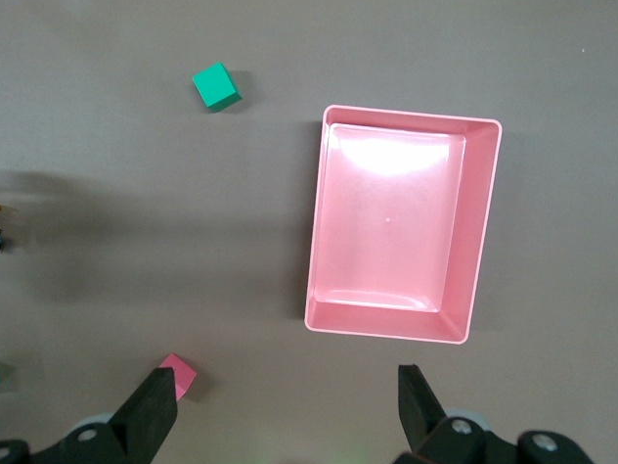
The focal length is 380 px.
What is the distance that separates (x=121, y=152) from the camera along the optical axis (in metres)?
0.628

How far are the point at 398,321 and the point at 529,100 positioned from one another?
15.97 inches

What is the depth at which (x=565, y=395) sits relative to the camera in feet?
2.174

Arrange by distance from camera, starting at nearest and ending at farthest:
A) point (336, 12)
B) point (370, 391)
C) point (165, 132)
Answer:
point (336, 12)
point (165, 132)
point (370, 391)

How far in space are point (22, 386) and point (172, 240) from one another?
0.414 meters

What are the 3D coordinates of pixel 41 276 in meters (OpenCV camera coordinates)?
(-0.475, 0.079, 0.669)

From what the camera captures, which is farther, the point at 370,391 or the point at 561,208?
the point at 370,391

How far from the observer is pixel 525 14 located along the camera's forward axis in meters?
0.568

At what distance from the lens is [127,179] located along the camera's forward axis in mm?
635

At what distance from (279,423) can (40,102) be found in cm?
69.0

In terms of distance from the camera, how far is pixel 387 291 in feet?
2.125

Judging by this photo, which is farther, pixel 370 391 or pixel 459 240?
pixel 370 391

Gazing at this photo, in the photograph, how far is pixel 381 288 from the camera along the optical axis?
0.647 metres

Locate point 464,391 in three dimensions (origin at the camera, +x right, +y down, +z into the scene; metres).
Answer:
(0.279, 0.285, 0.670)

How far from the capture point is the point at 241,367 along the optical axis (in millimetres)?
681

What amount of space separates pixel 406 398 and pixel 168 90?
2.013 ft

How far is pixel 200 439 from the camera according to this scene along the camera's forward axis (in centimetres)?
70.8

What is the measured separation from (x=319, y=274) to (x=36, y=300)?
51.0cm

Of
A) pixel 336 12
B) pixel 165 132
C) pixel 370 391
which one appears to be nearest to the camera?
pixel 336 12

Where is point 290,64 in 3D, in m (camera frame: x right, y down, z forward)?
(-0.028, -0.264, 0.595)

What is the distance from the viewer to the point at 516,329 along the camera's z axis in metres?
0.647

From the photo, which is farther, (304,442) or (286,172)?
(304,442)

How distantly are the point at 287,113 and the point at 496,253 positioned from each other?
1.361 feet
